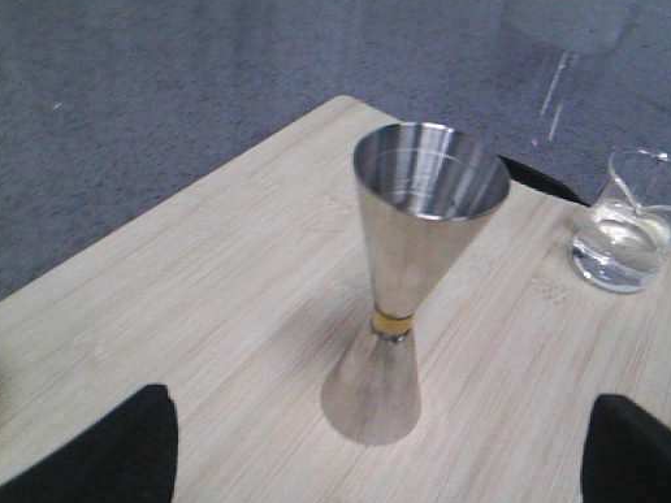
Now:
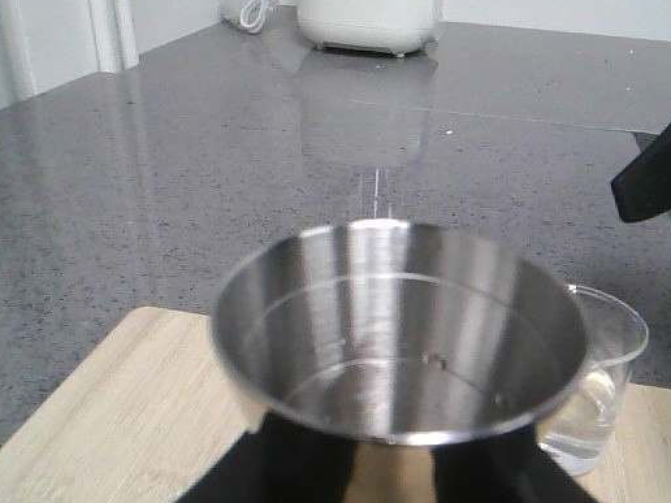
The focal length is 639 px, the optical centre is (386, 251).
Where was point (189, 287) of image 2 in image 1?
[377, 95]
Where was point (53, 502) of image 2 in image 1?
[271, 190]
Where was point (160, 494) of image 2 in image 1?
[334, 208]
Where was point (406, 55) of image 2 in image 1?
out of view
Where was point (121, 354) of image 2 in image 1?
[325, 121]
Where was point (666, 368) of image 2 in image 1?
out of view
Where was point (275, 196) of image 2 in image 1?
[462, 44]
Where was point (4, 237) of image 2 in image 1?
[255, 21]
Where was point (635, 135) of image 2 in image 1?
out of view
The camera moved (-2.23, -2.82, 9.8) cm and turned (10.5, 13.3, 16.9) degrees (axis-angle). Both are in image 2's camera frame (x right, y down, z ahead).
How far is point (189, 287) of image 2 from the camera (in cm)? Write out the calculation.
Match in image 1: (377, 95)
Lens distortion: small
Corrected for the turn = (377, 95) rotated by (-10.5, -13.3, -16.9) degrees = (201, 242)
Shift in y = 242 - 287 = -45 px
Pixels from centre = 242 - 251 = -9 px
Depth = (focal length × move down - pixels from centre × move ahead) / shift = (639 × (-2.82) - (-9) × 9.8) / (-45) = (-1801.98 - (-88.2)) / (-45) = -1713.78 / (-45) = 38.1 cm
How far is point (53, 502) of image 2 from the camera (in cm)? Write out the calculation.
Match in image 1: (271, 190)
Lens distortion: small
Corrected for the turn = (271, 190) rotated by (-10.5, -13.3, -16.9) degrees = (113, 368)
Shift in y = 368 - 502 = -134 px
Pixels from centre = 368 - 251 = 117 px
Depth = (focal length × move down - pixels from centre × move ahead) / shift = (639 × (-2.82) - 117 × 9.8) / (-134) = (-1801.98 - 1146.6) / (-134) = -2948.58 / (-134) = 22.0 cm
